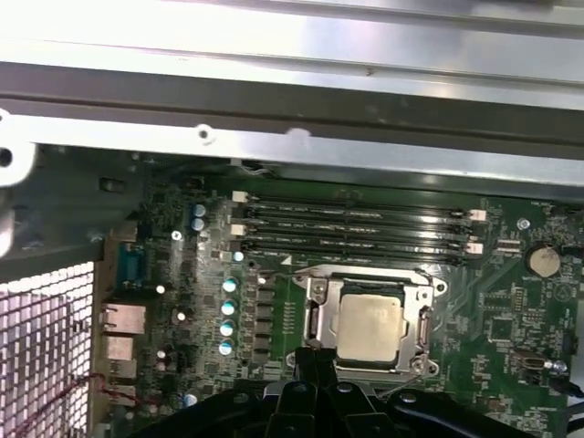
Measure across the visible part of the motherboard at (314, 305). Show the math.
Real span: about 28.2 cm
Endpoints: (144, 305), (576, 307)
Apparent span = sqrt((576 - 144)^2 + (307 - 305)^2) = 432 px
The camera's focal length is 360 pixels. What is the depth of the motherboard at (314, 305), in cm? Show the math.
Depth = focal length * real span / apparent span = 360 * 28.2 / 432 = 23.5 cm
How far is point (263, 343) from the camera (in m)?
0.23
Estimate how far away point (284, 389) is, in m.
0.11
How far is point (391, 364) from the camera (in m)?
0.24
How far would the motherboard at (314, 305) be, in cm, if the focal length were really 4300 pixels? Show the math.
Depth = focal length * real span / apparent span = 4300 * 28.2 / 432 = 280.7 cm
